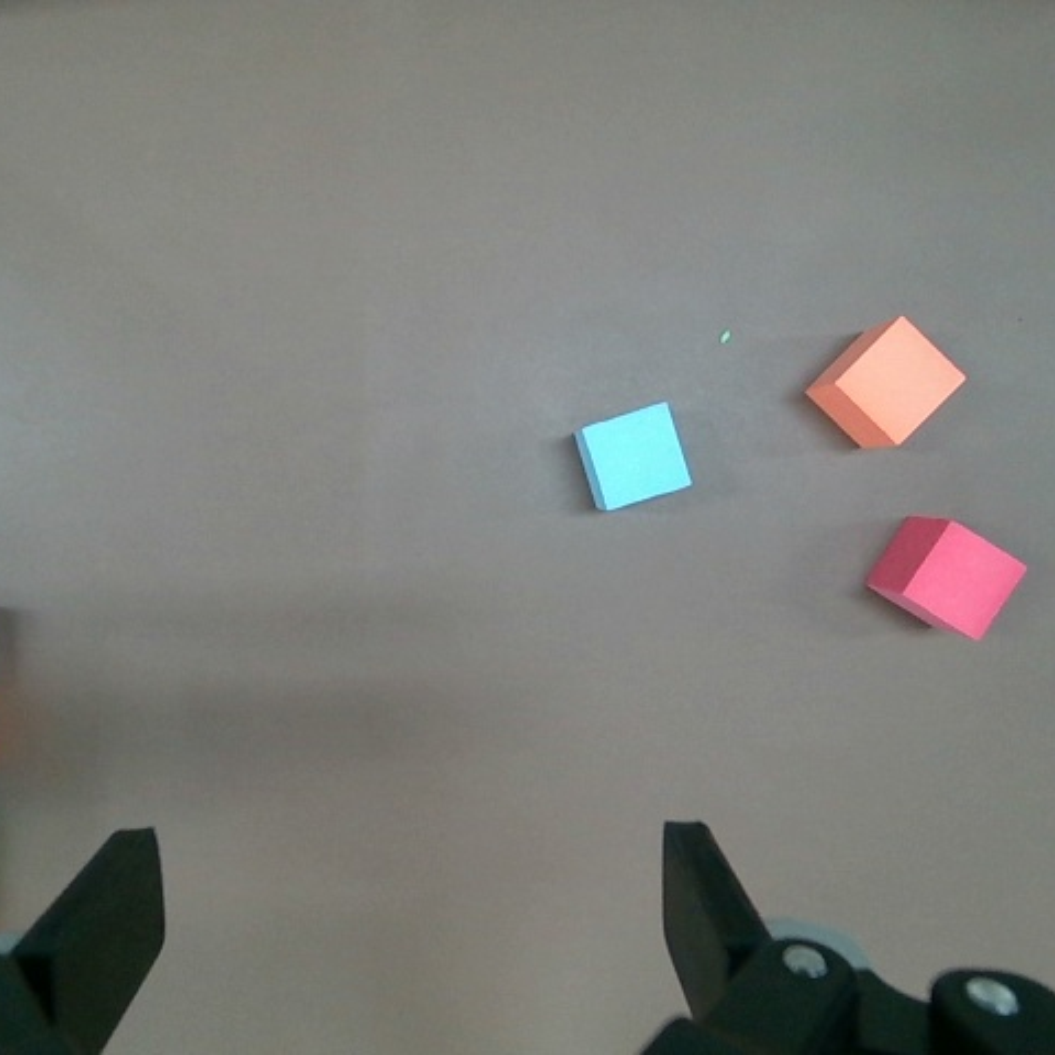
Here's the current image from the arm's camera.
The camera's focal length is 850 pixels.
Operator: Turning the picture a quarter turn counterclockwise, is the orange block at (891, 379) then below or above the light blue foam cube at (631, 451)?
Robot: above
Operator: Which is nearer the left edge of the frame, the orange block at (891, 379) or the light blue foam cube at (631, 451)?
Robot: the light blue foam cube
